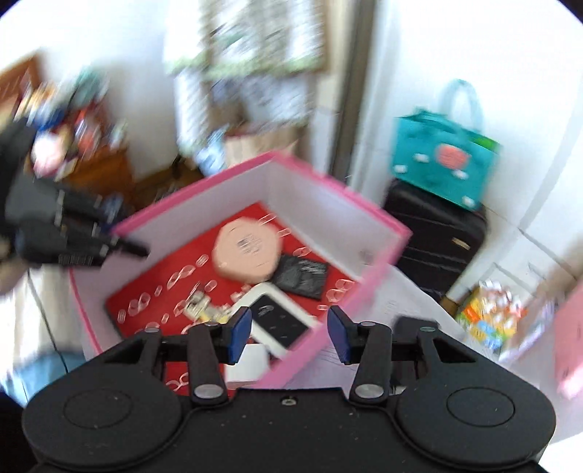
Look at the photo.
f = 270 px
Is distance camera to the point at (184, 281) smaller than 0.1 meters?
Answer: no
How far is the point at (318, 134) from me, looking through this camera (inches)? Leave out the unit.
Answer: 47.7
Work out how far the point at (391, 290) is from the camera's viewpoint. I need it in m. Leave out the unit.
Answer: 0.344
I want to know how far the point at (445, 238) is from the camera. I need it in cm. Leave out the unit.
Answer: 73.0
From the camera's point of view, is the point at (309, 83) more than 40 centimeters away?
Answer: yes
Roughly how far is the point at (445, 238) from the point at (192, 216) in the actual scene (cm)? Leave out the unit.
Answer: 72.9
